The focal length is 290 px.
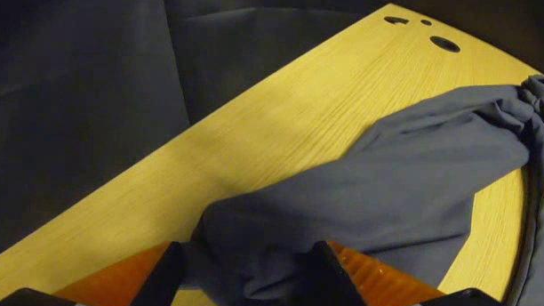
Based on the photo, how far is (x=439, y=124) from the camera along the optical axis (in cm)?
24.5

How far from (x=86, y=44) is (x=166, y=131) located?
0.931ft

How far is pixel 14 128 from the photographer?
0.376m

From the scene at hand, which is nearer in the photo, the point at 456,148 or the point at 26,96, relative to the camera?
the point at 456,148

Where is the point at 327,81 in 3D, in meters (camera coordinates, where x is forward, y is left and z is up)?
(0.306, -0.063, 0.090)

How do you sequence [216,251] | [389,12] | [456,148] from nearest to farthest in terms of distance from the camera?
[216,251] → [456,148] → [389,12]

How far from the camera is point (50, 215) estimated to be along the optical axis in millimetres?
517

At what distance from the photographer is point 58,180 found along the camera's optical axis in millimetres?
495

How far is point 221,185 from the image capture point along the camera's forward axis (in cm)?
20.0

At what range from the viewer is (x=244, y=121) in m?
0.253

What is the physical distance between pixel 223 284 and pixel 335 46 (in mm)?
355

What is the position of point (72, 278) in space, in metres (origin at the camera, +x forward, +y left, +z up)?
(0.132, 0.123, -0.096)

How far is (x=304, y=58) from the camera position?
0.342 meters

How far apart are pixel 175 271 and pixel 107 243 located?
2.32 inches

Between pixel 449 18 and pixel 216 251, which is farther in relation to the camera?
pixel 449 18

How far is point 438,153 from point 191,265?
0.218 m

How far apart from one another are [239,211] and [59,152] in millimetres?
508

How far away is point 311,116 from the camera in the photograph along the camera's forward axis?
0.853 ft

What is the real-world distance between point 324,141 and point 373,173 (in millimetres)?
54

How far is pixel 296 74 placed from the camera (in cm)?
31.4

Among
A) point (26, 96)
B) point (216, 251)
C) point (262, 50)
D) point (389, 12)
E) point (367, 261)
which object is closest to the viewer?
point (367, 261)

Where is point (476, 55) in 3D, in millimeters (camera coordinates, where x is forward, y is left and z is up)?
(370, -357, 176)

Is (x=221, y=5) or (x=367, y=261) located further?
(x=221, y=5)
